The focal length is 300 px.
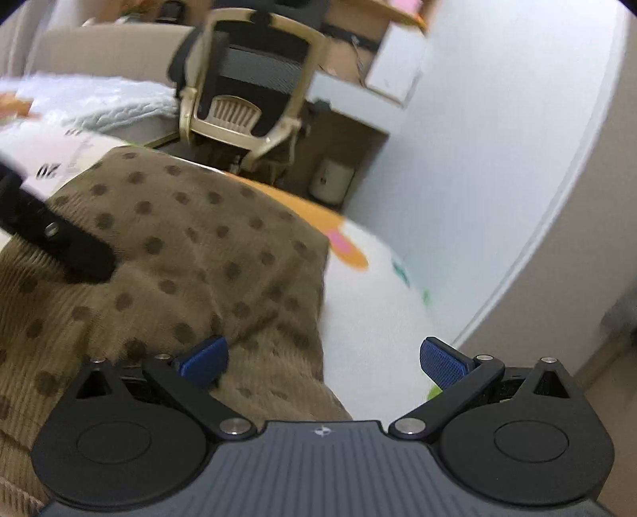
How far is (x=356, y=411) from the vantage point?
0.15 meters

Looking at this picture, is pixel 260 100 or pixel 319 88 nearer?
pixel 260 100

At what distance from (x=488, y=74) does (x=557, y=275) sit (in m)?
0.65

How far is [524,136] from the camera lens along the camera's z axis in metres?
0.51

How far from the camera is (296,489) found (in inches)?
1.53

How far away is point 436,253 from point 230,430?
0.81m

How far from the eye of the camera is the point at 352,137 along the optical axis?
1.77 metres

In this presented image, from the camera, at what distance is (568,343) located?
0.69 m

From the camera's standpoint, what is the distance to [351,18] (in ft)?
4.38

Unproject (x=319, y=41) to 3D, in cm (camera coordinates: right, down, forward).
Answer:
(-1.3, -74.7, 74.7)

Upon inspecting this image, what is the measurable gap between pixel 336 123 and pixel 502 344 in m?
1.62

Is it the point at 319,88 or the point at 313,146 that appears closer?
the point at 319,88

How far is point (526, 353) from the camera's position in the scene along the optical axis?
2.204ft

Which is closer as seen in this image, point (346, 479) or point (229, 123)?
point (346, 479)

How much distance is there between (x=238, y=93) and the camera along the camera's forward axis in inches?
36.19

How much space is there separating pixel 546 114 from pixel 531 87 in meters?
0.12

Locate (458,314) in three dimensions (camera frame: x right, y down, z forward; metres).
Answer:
(0.315, 0.102, 0.633)

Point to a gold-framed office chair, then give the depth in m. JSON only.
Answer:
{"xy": [247, 92], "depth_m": 0.917}
